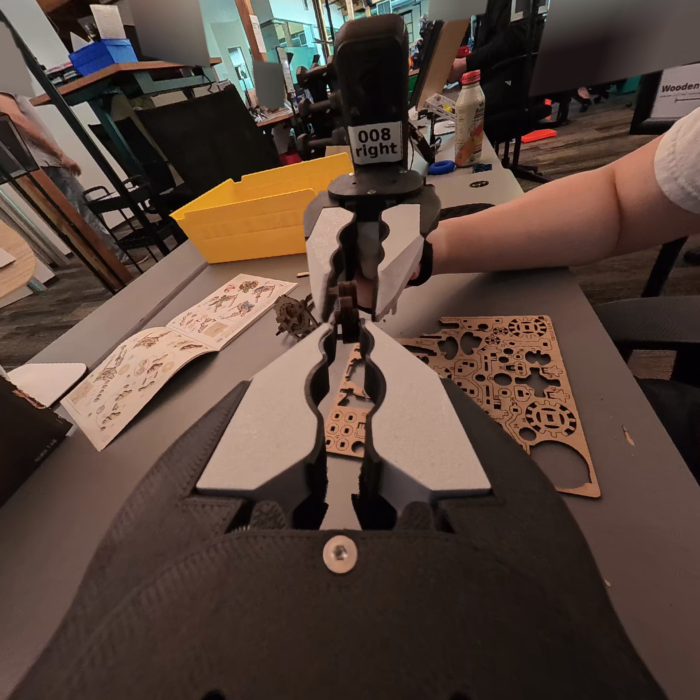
Please tell me the depth of the bottle at (x=469, y=121) as seen from the camera. Use centimetres. Format: JSON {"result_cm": 70.6}
Please tell me the depth of the yellow bin at (x=246, y=223) as seen from the camera. Use centimetres. Format: JSON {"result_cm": 49.6}
Determine whether pixel (x=69, y=188) is located at a distance greater than 100 centimetres from the camera. Format: JSON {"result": true}
I want to know how far the open instruction booklet at (x=170, y=348) is from the camera. Use centimetres. Format: JSON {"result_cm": 36.2}
What's the range from the camera to the grey table at (x=175, y=414) (centimetres)? Format: JSON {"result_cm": 30.0}
If I'm looking through this camera, how far away is the partly built wooden model at (x=293, y=316) (centimetres)? Format: JSON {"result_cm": 31.3}
